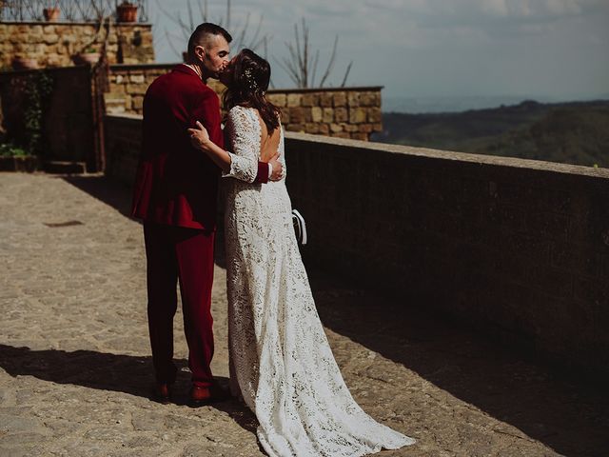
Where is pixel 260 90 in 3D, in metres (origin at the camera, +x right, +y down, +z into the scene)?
(-0.22, -0.68, 4.20)

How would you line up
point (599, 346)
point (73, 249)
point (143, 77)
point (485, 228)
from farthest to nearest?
point (143, 77)
point (73, 249)
point (485, 228)
point (599, 346)

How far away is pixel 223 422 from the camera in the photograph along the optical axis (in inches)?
168

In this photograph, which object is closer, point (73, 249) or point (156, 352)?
point (156, 352)

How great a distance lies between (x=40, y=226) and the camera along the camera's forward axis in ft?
33.2

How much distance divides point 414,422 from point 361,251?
281 cm

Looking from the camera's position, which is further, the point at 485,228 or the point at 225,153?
the point at 485,228

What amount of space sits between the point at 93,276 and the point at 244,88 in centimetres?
398

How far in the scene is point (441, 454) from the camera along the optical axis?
398 centimetres

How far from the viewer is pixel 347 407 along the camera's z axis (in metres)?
4.27

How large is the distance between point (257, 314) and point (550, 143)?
36340 millimetres

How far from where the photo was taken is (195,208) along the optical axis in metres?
4.26

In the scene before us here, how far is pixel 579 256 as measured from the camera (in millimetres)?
4836

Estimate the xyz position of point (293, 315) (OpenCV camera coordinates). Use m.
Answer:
(-0.05, 0.44, 4.25)

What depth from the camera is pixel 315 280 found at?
7441mm

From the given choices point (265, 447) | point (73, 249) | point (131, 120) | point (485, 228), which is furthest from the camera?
point (131, 120)

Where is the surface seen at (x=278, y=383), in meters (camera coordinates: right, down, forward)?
(-0.13, 0.76, 4.17)

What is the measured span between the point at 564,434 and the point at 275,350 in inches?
58.6

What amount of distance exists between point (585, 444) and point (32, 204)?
9478mm

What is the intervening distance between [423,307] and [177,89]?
2.94 meters

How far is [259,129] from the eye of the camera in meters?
4.19

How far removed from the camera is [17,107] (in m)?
17.6

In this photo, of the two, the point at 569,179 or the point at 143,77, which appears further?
the point at 143,77
